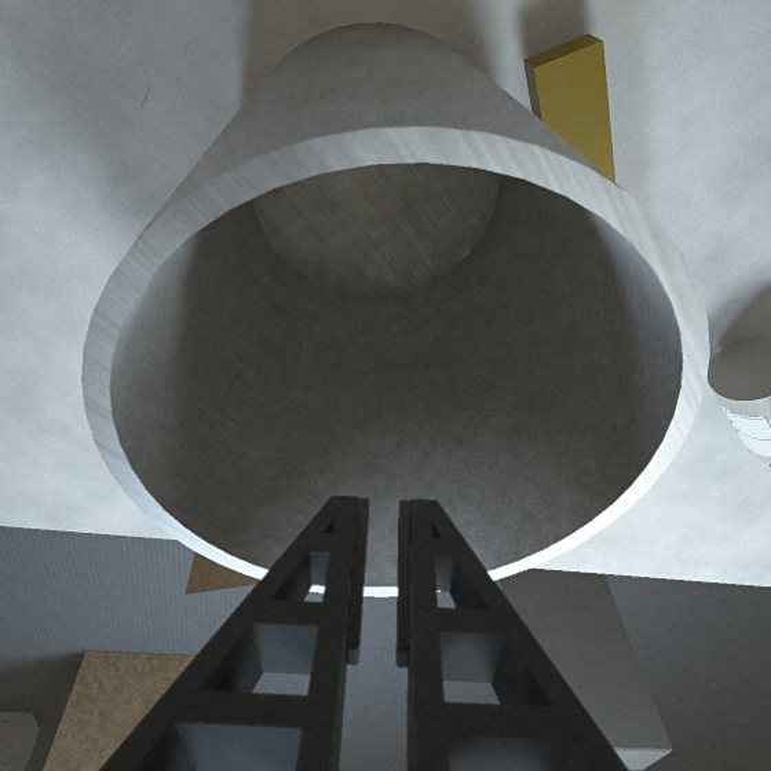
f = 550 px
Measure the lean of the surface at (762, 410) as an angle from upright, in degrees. 67°
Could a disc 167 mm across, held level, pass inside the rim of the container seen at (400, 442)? No
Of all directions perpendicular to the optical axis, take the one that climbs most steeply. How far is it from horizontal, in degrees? 40°
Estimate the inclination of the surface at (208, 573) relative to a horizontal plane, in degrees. 90°
